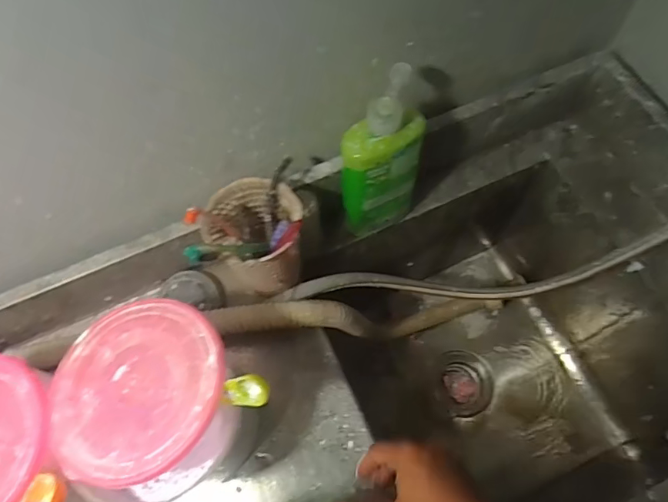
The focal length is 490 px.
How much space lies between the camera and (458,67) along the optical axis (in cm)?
58.1

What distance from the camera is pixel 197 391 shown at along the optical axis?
405 millimetres

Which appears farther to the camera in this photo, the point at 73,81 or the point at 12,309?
the point at 12,309

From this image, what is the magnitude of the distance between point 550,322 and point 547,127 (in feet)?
1.129

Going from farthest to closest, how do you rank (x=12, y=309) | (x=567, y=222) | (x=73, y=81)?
(x=567, y=222) > (x=12, y=309) > (x=73, y=81)

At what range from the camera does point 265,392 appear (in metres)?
0.407

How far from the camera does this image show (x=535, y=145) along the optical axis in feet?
2.311

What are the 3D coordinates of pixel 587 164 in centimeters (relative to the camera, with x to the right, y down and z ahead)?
(35.6, -12.2, 68.6)

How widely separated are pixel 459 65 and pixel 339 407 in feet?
1.398

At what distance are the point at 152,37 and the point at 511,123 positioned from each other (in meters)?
0.461

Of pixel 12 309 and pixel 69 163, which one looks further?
pixel 12 309

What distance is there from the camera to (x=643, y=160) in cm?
64.1

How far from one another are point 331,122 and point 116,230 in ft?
0.887

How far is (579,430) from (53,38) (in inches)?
34.99

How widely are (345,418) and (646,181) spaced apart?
49.6 centimetres

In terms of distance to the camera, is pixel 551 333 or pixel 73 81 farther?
pixel 551 333

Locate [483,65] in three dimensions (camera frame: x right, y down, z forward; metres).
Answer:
(0.182, -0.225, 0.593)

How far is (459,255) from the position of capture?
93.3 centimetres

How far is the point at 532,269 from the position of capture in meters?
0.880

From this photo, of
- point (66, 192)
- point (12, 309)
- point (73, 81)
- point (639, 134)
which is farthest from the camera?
point (639, 134)

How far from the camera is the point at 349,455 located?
0.550 meters

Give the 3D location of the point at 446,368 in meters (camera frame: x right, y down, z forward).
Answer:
(0.208, 0.217, 0.903)

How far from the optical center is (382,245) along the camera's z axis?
720 millimetres
